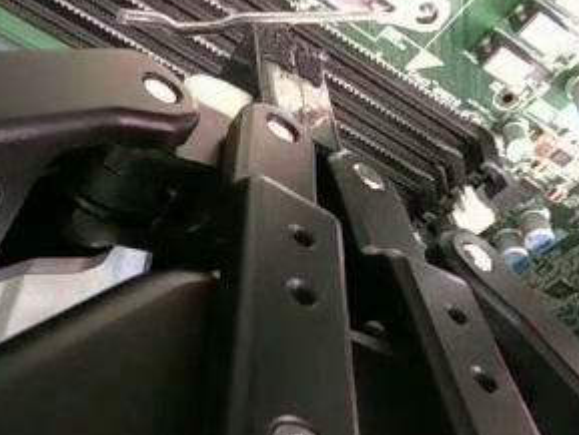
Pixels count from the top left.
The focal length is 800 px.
**Tell me the distance from the viewpoint to the surface at <151, 31>. Report lengths in cm.**
Maybe 18.6 cm.

**The surface at <345, 159> or the surface at <511, 185>: which one is farther away from the camera?**
The surface at <511, 185> is farther.

**So how far away from us is the surface at <63, 389> in this picture in cm?**
The camera is 7.0 cm from the surface at <63, 389>.

**What depth would a depth sensor at the camera report for the surface at <123, 83> in cm?**
Depth: 11.4 cm.

**Distance from camera to the surface at <375, 321>: does it exceed 6 cm?**
yes

**How far away does the surface at <551, 83> sit from the point where this was shot in cm?**
Close to 20.0 cm.

